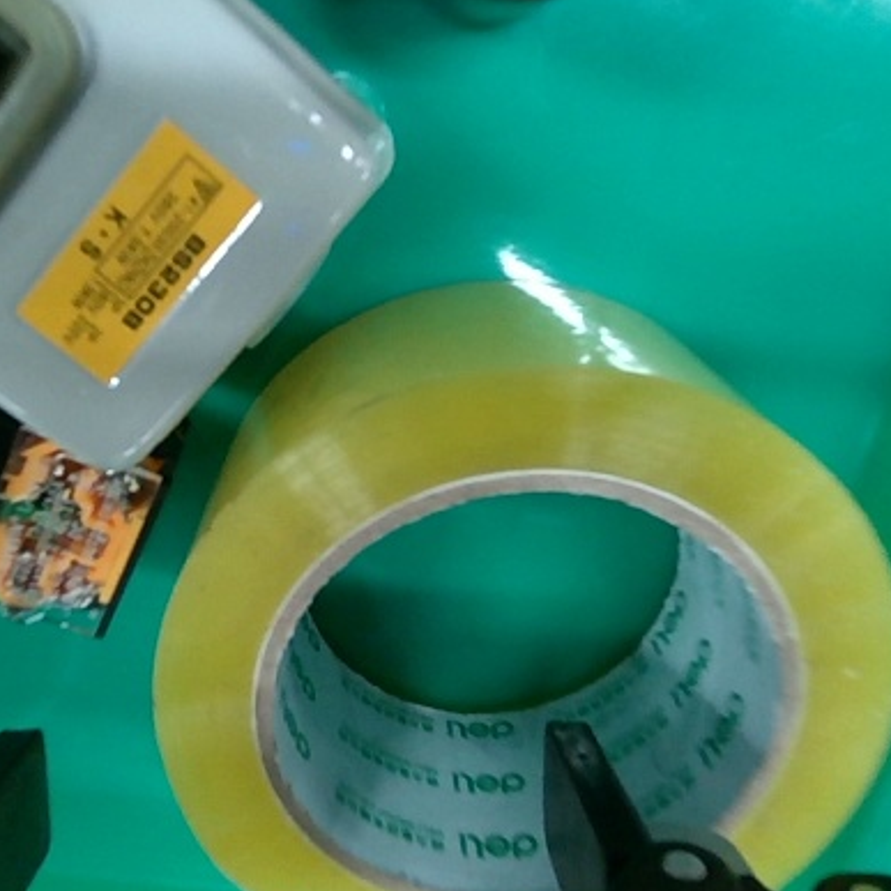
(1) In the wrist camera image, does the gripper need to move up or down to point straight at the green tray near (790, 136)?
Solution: up
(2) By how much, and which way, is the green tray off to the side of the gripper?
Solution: 0.083 m to the right
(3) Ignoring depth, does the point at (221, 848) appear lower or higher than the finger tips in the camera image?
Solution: lower
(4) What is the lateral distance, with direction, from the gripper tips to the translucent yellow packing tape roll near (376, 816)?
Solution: 0.014 m to the right
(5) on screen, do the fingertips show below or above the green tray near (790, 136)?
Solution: below
